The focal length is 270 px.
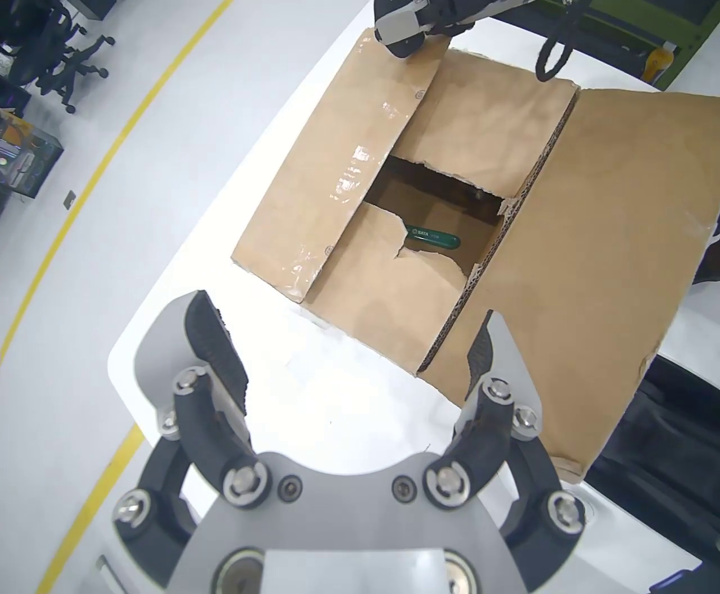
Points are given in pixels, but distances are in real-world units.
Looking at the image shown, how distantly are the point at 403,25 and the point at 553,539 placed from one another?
33.4 centimetres

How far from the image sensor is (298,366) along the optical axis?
437 mm

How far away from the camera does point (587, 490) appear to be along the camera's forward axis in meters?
0.493

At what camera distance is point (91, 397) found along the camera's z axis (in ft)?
4.476

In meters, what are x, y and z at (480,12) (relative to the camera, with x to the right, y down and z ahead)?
(0.098, -0.218, 0.184)

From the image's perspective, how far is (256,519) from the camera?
0.057 meters

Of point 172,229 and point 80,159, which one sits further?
point 80,159

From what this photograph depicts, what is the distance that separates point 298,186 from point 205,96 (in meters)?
1.761

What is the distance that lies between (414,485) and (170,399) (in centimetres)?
7.2

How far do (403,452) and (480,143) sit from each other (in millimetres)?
389

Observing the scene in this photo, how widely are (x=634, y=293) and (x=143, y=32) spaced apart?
10.224 feet

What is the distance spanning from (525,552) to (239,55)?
2.131 meters

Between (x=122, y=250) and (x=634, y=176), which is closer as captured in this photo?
(x=634, y=176)

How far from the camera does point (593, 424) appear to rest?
0.155 metres

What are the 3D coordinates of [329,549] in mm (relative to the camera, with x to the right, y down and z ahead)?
(-4, 53, 54)

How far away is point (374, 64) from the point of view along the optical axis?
0.280 m

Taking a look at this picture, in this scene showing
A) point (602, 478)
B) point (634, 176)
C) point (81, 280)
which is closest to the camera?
point (634, 176)

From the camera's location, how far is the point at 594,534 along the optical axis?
18.95 inches

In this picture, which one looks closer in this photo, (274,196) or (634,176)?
(634,176)

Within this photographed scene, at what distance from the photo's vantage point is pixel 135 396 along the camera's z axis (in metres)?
0.521

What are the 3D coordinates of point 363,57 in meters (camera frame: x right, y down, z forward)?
(0.014, -0.271, 0.287)

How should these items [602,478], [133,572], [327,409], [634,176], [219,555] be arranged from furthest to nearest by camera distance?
[133,572], [602,478], [327,409], [634,176], [219,555]

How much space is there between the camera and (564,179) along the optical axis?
0.681 ft
